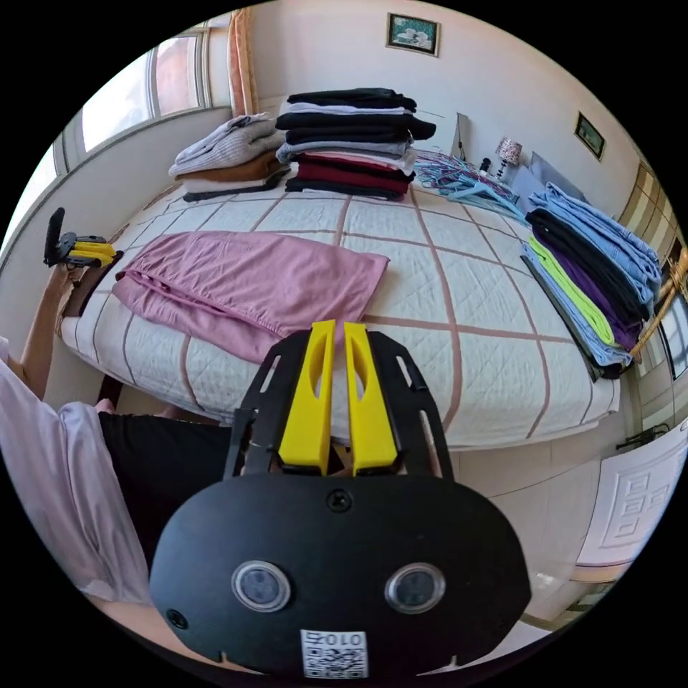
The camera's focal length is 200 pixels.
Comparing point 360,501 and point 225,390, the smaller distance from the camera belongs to point 360,501.
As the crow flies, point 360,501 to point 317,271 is 27.7 cm.
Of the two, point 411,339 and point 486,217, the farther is point 486,217.
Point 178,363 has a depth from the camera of 23.9 cm.
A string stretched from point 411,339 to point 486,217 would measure 63.2 cm.
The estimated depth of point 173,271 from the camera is 27.3 cm.
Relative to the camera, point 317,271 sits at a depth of 27.0 cm.
